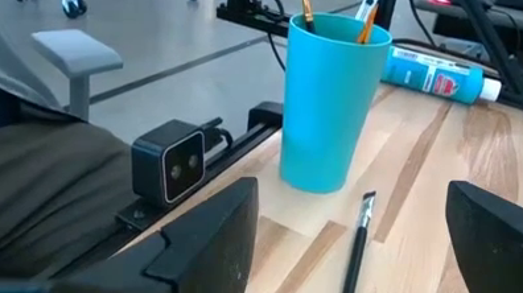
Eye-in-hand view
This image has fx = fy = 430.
**Question:** The teal cup at (326, 102) to the brush at (354, 259), how far?
(a) 109 mm (b) 156 mm (c) 77 mm
**Answer:** (a) 109 mm

**Question:** The teal cup at (326, 102) — how long is it?
(a) 145 mm (b) 237 mm
**Answer:** (a) 145 mm

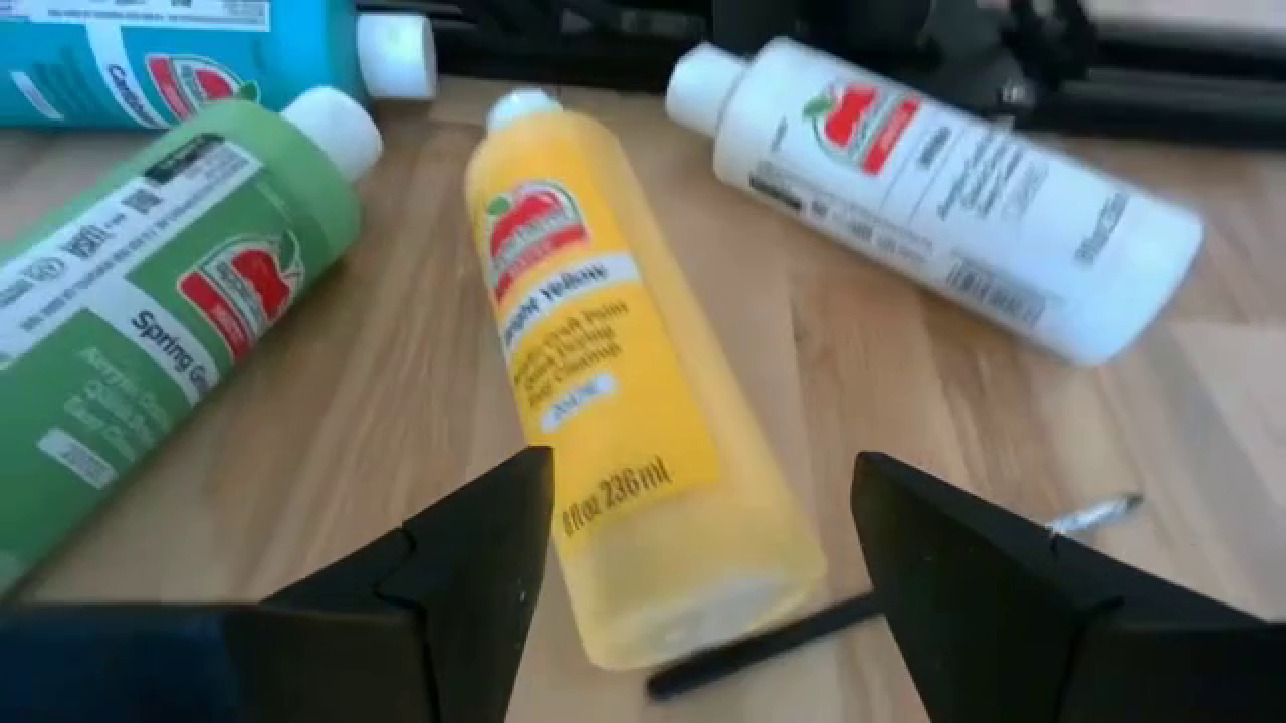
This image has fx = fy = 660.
**Question:** The white bottle at (935, 191) — how long is it?
(a) 164 mm (b) 104 mm
**Answer:** (a) 164 mm

